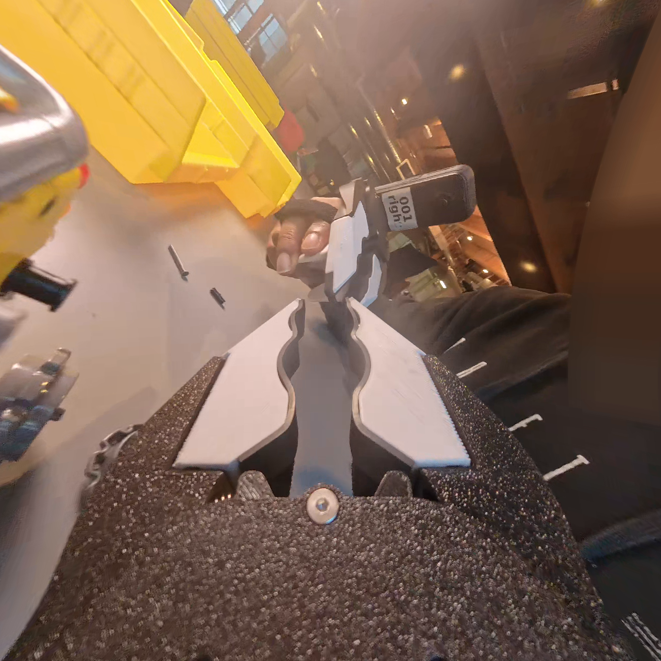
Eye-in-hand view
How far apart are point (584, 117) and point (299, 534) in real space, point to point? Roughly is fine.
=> 14ft
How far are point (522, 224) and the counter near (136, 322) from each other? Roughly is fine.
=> 17ft
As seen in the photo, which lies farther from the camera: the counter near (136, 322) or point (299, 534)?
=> the counter near (136, 322)
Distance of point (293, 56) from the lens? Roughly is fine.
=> 13ft
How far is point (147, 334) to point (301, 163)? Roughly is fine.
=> 15ft
